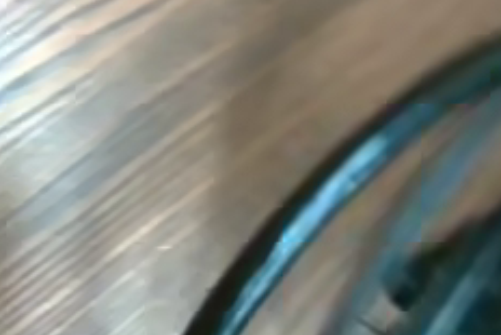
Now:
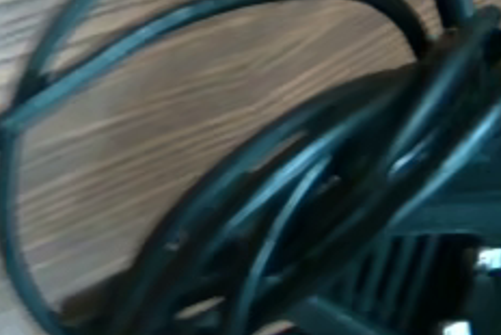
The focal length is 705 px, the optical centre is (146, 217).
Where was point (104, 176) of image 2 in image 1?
[214, 124]
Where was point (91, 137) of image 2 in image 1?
[189, 82]
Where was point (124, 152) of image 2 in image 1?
[230, 91]
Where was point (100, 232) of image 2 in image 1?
[224, 191]
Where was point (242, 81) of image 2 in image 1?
out of view
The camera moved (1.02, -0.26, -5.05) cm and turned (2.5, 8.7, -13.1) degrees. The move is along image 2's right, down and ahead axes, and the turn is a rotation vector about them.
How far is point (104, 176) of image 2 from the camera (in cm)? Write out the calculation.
Match in image 1: (214, 124)
Lens distortion: small
With the camera's turn undone = (214, 124) rotated by (-2.5, -8.7, 13.1) degrees = (123, 161)
Disparity in x = 123 - 104 = 19 px
Pixels from centre = 123 - 146 = -23 px
Depth = (focal length × move right - pixels from centre × move ahead) / disparity = (705 × 1.02 - (-23) × (-5.05)) / 19 = (719.1 - 116.15) / 19 = 602.95 / 19 = 31.7 cm
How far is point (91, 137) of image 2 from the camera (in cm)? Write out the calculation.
Match in image 1: (189, 82)
Lens distortion: small
With the camera's turn undone = (189, 82) rotated by (-2.5, -8.7, 13.1) degrees = (109, 115)
Disparity in y = 115 - 137 = -22 px
Pixels from centre = 115 - 217 = -102 px
Depth = (focal length × move down - pixels from centre × move ahead) / disparity = (705 × (-0.26) - (-102) × (-5.05)) / (-22) = (-183.3 - 515.1) / (-22) = -698.4 / (-22) = 31.7 cm
